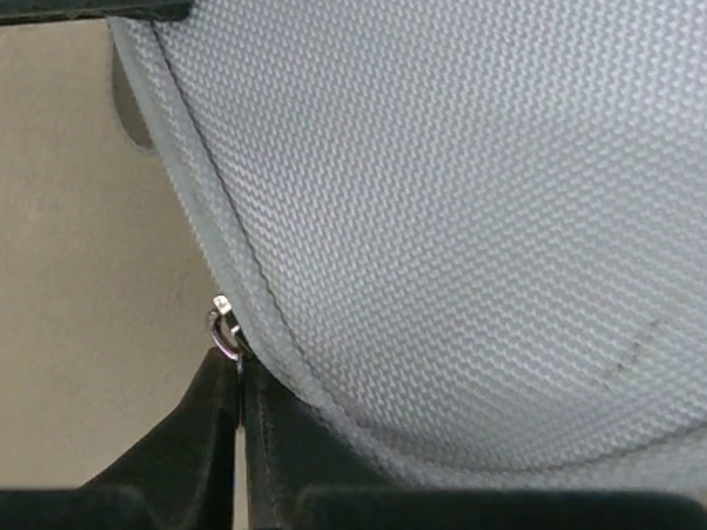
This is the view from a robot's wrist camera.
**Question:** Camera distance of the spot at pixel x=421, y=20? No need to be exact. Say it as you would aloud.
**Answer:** eleven centimetres

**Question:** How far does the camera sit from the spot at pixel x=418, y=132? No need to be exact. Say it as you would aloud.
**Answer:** ten centimetres

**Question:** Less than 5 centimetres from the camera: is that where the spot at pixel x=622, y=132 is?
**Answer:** no

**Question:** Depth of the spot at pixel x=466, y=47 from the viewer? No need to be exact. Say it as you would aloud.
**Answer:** ten centimetres

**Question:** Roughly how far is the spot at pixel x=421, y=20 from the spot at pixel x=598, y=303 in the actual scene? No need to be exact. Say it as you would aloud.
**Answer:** five centimetres

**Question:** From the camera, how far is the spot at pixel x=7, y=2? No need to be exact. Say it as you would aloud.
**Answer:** nine centimetres

